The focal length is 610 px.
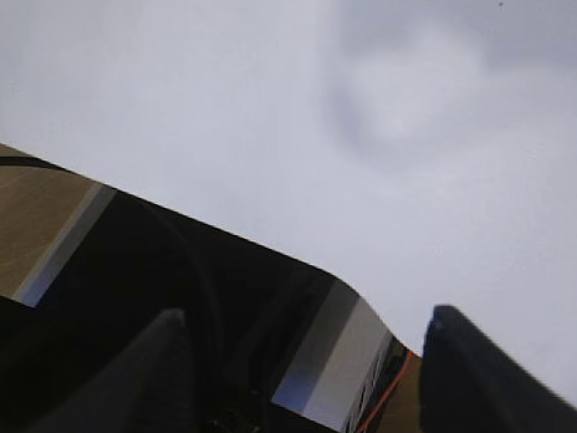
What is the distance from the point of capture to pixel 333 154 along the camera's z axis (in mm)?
260

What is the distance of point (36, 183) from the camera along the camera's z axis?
51.57 inches

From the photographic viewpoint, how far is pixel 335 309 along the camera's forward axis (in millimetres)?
667

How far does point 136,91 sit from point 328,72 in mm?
90

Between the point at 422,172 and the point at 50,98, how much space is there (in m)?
0.176

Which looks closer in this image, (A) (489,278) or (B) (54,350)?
(A) (489,278)

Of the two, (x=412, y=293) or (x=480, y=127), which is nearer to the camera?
(x=480, y=127)

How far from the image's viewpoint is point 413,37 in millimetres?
234

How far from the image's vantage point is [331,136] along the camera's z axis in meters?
0.258

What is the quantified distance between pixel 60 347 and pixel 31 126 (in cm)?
21.3

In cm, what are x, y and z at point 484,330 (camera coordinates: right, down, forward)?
(8.6, 5.0, 26.9)

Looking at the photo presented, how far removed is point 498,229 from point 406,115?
61 mm

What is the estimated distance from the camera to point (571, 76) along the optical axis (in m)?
0.223

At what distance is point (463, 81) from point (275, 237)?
0.353 ft

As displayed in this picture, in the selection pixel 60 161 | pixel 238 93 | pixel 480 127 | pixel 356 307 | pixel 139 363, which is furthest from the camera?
pixel 356 307

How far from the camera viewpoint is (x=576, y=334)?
0.257m

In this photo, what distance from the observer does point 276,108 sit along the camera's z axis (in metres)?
0.261

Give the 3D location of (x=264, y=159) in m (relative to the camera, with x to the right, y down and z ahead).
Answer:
(-0.011, -0.025, 0.271)

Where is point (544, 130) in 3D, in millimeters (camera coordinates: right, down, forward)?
(98, -33, 232)

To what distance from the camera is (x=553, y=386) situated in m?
0.268

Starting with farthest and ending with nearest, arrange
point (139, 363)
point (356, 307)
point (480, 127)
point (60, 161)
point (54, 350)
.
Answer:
point (356, 307), point (54, 350), point (60, 161), point (480, 127), point (139, 363)

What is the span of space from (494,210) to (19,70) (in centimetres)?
22.5

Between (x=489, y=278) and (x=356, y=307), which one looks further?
(x=356, y=307)
